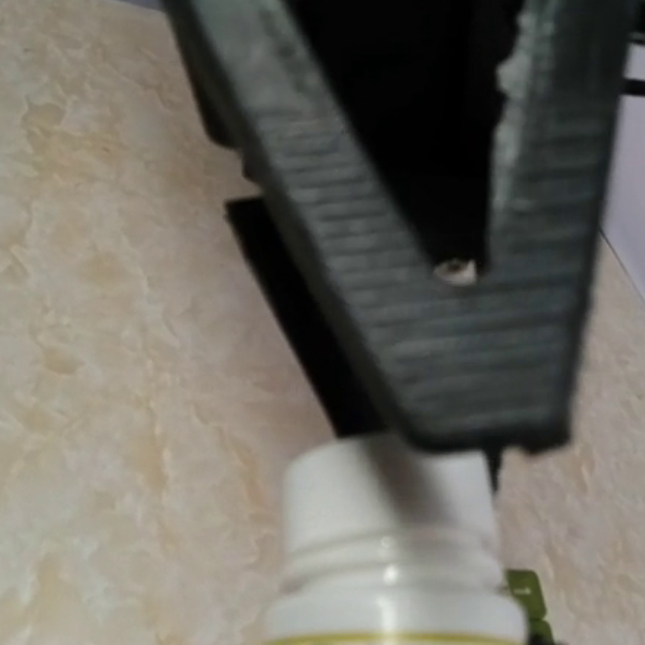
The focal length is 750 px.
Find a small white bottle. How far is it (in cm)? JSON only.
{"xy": [389, 524], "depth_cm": 8.4}
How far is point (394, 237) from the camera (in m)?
0.070
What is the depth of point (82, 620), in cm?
28.5
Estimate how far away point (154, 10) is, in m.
0.626
